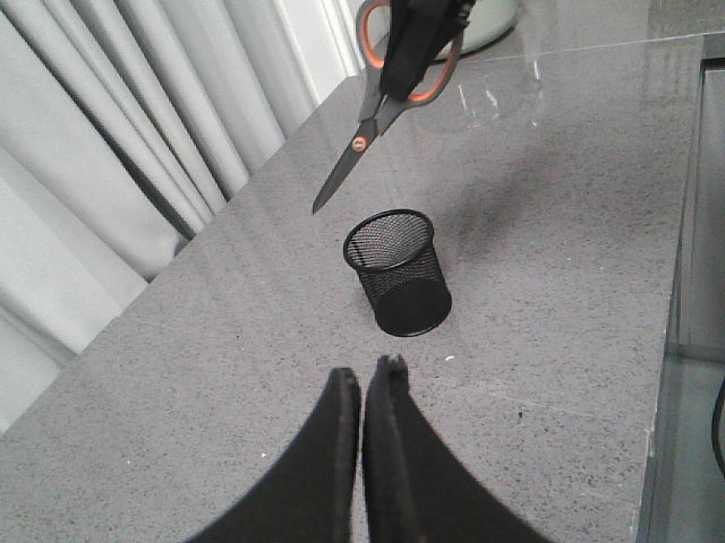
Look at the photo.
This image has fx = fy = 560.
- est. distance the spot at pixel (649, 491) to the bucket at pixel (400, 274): 247 mm.
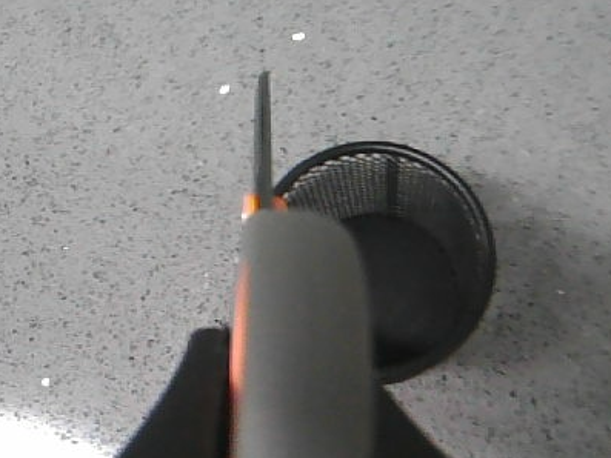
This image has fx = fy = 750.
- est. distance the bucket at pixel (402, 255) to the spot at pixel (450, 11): 141 mm.
